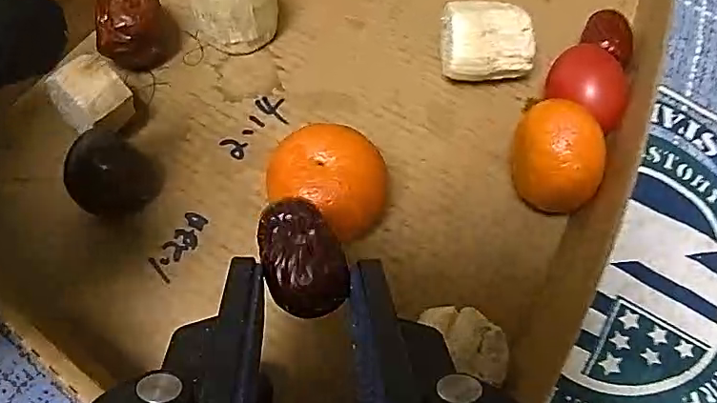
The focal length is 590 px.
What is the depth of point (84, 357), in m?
0.149
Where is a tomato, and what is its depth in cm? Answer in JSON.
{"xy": [584, 73], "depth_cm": 17.5}
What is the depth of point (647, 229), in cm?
16.9
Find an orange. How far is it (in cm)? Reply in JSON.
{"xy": [325, 164], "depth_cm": 15.5}
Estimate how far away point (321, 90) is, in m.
0.205
